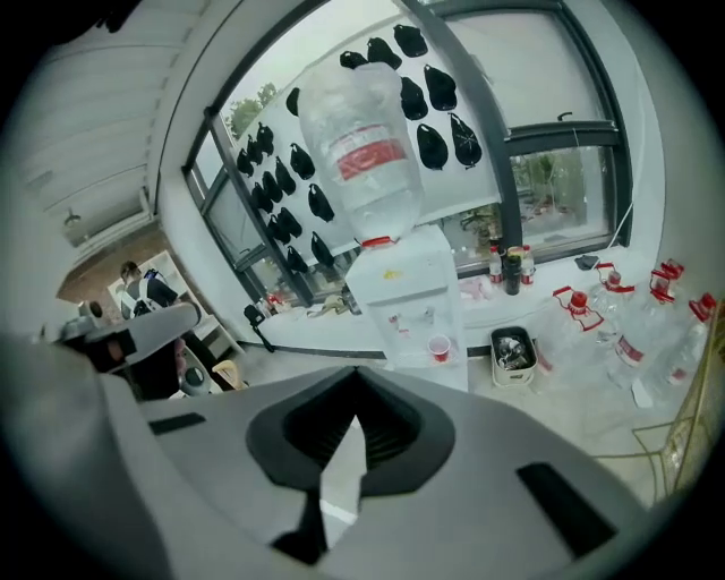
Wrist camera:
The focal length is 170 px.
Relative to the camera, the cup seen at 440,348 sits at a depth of 0.57m.
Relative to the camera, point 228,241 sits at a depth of 1.60m.
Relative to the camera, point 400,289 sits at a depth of 0.45m.
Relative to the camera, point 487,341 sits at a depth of 0.81m.
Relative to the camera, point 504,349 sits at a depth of 0.69m.
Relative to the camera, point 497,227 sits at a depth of 0.81m.
